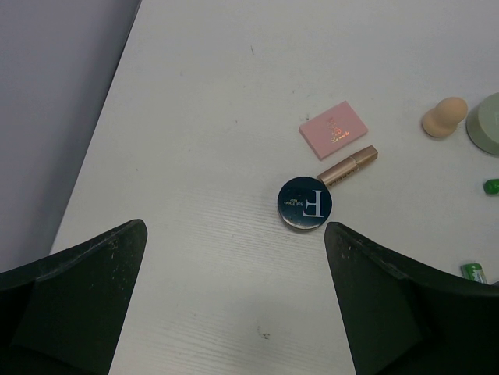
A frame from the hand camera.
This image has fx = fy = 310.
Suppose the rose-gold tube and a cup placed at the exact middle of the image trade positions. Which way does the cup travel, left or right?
right

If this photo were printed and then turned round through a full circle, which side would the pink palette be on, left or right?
right

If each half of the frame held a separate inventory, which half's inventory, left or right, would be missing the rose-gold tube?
left

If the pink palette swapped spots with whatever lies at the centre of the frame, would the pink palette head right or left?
left

